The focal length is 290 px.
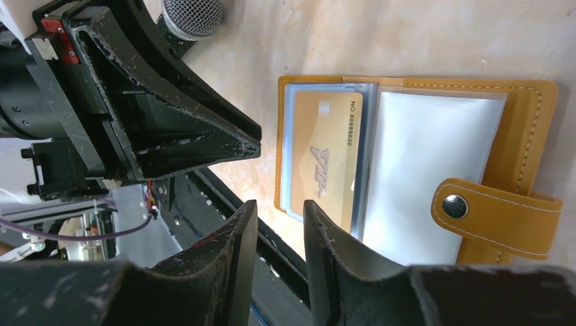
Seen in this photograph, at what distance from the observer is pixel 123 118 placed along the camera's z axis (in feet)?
0.535

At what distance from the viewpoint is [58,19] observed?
124 mm

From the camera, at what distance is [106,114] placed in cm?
15.8

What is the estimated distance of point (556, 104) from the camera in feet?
0.356

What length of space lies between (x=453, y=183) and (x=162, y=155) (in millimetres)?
169

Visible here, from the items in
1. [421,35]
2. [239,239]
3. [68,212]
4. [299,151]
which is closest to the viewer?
[239,239]

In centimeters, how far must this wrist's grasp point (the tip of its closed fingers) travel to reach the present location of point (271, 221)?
11.3

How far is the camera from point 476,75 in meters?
0.126

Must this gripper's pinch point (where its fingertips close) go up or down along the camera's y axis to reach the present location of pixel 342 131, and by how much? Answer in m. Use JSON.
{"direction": "up", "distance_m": 0.040}

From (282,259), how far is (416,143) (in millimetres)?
167

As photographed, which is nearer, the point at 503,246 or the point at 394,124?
the point at 503,246

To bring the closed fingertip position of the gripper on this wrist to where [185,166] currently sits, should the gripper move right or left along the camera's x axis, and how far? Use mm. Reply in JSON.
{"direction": "left", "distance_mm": 65}

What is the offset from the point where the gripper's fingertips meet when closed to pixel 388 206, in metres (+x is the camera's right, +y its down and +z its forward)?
(0.056, 0.001, 0.003)

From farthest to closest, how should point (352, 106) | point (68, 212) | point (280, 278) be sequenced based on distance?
point (68, 212)
point (280, 278)
point (352, 106)

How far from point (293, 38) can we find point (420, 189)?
136 mm

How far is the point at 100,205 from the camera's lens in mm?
756

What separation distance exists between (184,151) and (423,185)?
147 mm

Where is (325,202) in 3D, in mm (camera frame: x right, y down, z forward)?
(24, 24, 189)

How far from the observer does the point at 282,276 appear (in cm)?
25.8

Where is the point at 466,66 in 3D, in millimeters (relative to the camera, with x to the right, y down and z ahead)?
(79, -44, 129)

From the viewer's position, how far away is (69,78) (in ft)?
0.464

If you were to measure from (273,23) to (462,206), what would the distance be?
18.0 cm

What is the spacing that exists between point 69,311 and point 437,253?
0.451ft

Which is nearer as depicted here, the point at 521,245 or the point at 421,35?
the point at 521,245

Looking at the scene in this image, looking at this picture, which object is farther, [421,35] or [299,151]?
[299,151]

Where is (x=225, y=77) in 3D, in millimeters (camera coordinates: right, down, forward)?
(-60, -84, 280)

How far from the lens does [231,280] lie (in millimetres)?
77
